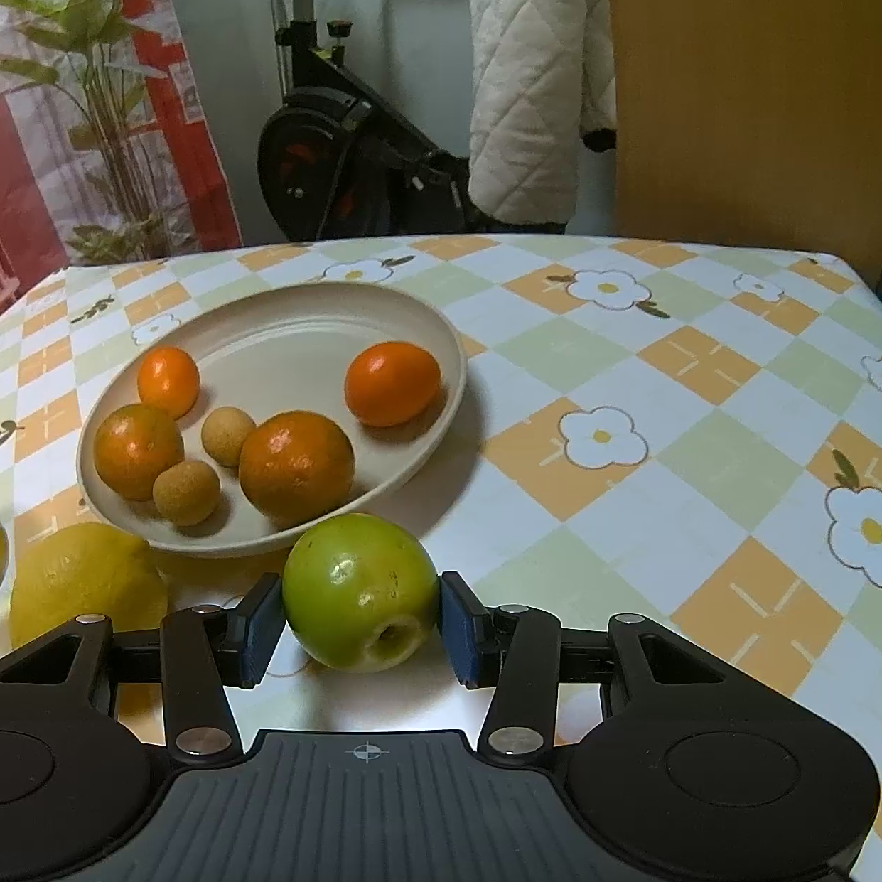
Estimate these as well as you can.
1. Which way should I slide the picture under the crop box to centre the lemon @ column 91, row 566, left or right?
Right.
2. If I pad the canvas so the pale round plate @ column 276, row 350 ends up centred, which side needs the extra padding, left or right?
Left.
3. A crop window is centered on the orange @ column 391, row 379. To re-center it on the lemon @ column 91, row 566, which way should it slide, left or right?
Left.
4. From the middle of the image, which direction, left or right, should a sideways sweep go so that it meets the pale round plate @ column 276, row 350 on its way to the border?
Left.
